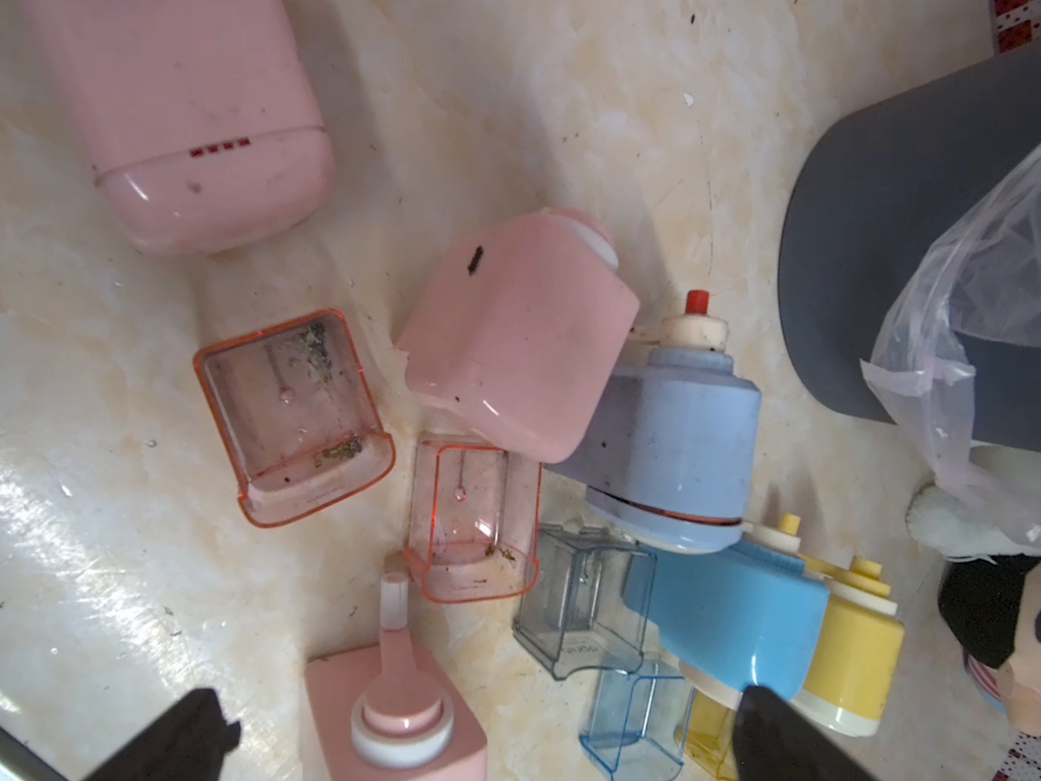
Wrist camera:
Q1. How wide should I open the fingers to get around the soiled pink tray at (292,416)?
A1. 5.9 cm

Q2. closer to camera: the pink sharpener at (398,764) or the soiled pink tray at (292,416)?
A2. the pink sharpener

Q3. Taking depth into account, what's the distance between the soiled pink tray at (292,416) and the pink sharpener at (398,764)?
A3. 12.2 cm

